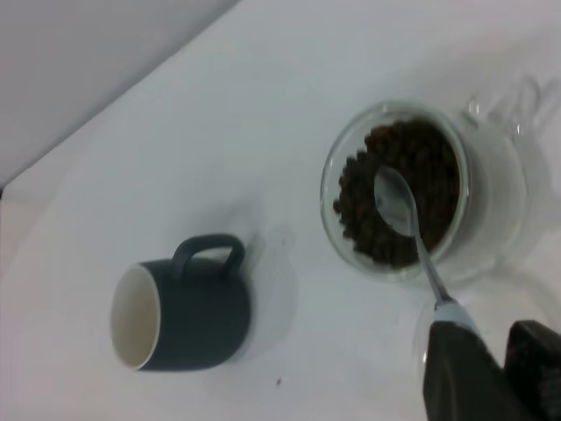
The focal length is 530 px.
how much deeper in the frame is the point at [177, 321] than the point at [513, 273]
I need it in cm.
9.7 cm

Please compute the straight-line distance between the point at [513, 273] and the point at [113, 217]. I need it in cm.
47.3 cm

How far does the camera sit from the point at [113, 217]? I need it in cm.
63.7 cm

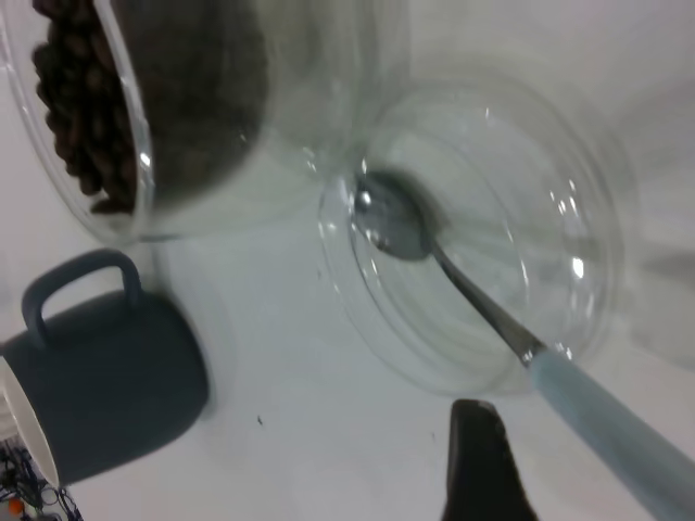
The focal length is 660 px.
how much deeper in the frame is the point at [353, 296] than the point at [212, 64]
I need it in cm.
8.3 cm

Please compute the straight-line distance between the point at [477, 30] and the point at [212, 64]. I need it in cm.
6.4 cm

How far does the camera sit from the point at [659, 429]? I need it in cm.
16.0 cm

